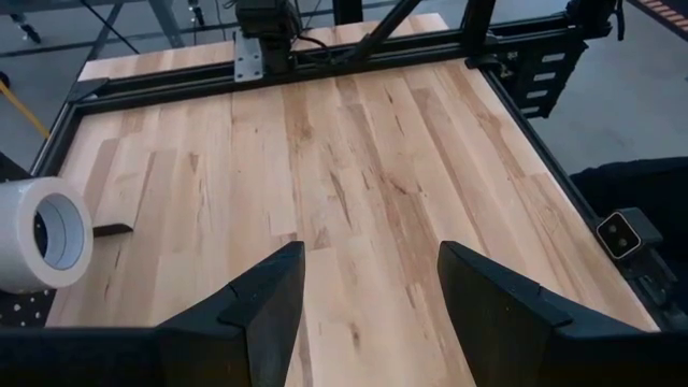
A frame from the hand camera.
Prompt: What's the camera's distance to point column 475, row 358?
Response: The camera is separated from point column 475, row 358 by 0.087m.

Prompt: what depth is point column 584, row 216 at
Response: Along the camera's viewing axis, point column 584, row 216 is 0.443m out.

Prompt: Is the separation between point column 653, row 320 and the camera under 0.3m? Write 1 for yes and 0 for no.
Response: 0

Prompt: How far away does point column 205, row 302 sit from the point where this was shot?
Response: In this image, the depth of point column 205, row 302 is roughly 0.067m.

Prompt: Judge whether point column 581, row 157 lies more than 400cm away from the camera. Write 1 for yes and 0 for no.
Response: 0

